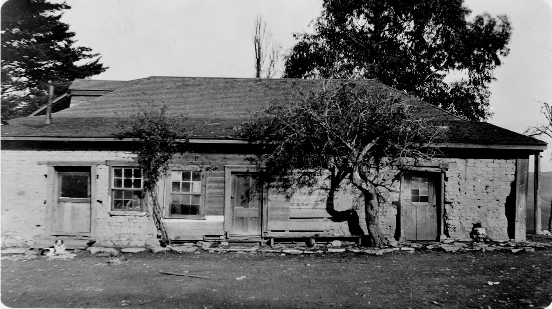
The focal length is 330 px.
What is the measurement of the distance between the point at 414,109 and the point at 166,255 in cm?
842

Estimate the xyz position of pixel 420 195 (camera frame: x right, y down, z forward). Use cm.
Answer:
(415, 119, 947)

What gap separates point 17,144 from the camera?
898 cm

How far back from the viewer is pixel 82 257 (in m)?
7.95

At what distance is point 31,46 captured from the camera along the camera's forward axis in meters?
17.7

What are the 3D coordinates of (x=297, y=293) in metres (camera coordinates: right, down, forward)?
(0.38, 2.39, 5.68)

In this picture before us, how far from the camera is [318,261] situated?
7.62 meters

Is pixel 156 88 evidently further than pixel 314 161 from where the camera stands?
Yes

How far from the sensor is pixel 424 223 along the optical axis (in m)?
9.38

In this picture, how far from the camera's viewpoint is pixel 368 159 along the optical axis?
8.92 m

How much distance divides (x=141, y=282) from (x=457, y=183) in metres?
8.32

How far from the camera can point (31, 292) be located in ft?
19.1

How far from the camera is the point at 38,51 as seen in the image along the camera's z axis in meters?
18.1

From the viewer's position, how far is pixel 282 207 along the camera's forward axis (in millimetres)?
9195

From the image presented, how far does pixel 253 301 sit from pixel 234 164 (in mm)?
4447

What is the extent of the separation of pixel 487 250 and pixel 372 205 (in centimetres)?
307

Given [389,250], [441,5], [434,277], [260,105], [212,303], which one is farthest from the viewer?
[441,5]

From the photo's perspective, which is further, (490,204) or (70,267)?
(490,204)

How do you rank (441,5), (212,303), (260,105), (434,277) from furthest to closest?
(441,5), (260,105), (434,277), (212,303)

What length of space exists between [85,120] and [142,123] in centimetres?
337

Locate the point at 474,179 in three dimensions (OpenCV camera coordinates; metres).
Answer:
(5.54, 0.70, 9.20)

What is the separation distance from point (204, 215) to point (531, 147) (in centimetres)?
897

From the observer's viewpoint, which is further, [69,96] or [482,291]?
[69,96]
